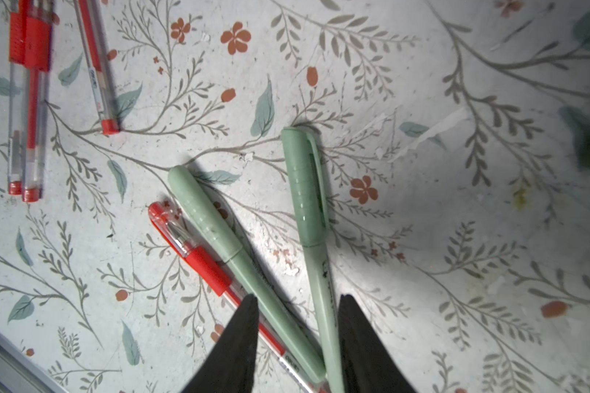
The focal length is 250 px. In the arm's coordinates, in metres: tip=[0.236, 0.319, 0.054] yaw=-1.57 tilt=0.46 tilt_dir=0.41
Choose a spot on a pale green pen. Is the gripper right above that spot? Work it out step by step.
Pale green pen: pixel (212, 226)
Going straight down, the gripper lands at: (315, 272)
Gap right in the picture ≈ -0.058 m
Gap up in the picture ≈ 0.020 m
Picture right, in the arm's axes = (cos(yaw), sin(yaw)) = (cos(-1.57), sin(-1.57)) = (0.001, -1.000)
Picture up, in the arm's axes = (-sin(yaw), cos(yaw)) = (1.000, 0.001)
Move = gap right × picture right + gap up × picture up = -0.058 × (0.001, -1.000) + 0.020 × (1.000, 0.001) = (0.020, 0.058) m
Goal = tip + move = (0.236, 0.319) + (0.020, 0.058) = (0.256, 0.377) m
Length of the move = √(0.020² + 0.058²) = 0.061 m
Lined up (within 0.02 m)? 0.061 ≥ 0.02, so no
